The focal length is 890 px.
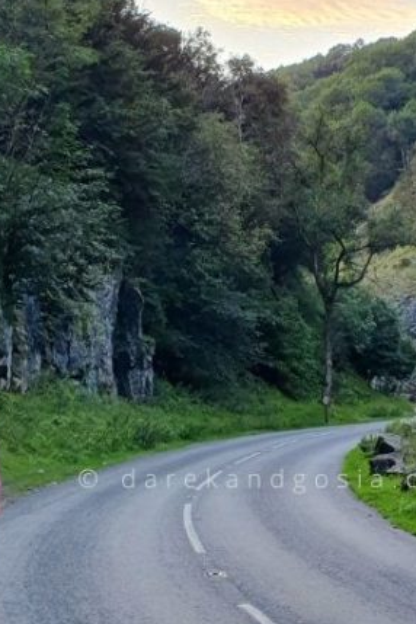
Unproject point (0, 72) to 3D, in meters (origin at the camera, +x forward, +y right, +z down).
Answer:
(28.45, -6.47, -7.47)

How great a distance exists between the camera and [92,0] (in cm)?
3505

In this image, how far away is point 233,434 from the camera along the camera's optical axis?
37.7m

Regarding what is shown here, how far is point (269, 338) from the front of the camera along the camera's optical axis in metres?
50.8

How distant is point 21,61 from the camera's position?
27.4 meters

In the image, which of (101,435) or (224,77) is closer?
(101,435)

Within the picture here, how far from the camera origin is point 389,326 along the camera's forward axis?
58534 millimetres

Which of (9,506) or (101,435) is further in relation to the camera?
(101,435)

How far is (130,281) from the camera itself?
38.9 metres

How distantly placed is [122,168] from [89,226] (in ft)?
23.4

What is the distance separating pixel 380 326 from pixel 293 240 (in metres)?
8.84

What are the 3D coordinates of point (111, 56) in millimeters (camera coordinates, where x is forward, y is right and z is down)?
(38049, -4032, -10673)

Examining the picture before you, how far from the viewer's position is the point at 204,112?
47647 millimetres

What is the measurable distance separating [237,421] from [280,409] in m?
5.42

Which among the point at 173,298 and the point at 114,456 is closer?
the point at 114,456

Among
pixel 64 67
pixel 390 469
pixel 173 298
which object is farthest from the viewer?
pixel 173 298

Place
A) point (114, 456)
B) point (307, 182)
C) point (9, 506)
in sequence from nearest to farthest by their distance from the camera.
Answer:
point (9, 506)
point (114, 456)
point (307, 182)

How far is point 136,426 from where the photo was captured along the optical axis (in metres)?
30.9

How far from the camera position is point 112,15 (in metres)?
38.9

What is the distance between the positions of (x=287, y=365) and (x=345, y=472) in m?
28.7

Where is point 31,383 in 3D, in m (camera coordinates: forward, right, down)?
(30.12, -5.95, 2.42)

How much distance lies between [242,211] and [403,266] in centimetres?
2647

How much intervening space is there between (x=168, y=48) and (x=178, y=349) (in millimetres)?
14961
